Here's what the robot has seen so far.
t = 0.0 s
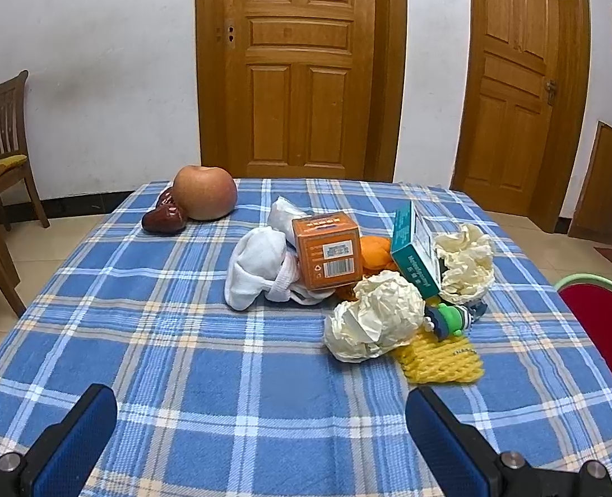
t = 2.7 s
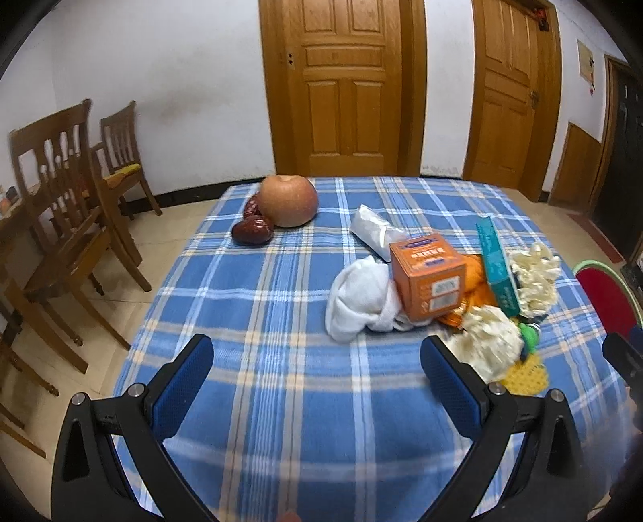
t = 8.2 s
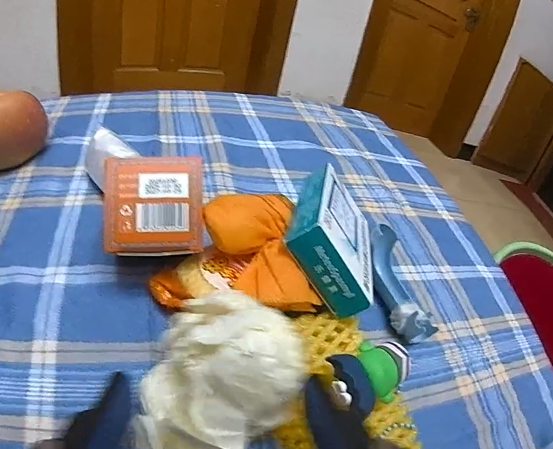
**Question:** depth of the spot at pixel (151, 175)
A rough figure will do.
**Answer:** 15 centimetres

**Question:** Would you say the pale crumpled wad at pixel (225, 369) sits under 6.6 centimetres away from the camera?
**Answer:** No

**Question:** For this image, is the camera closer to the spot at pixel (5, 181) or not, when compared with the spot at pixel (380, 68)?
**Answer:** Yes

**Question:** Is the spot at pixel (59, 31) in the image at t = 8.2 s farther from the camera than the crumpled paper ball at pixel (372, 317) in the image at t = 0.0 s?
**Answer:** Yes

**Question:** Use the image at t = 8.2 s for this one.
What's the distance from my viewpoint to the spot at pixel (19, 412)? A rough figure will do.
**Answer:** 10 centimetres

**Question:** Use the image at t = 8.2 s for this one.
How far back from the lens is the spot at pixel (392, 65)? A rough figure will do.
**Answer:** 185 centimetres

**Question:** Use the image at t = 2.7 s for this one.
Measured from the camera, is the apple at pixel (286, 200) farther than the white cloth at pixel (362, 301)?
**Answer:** Yes

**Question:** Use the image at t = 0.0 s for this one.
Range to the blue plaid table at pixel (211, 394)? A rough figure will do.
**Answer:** 19 centimetres

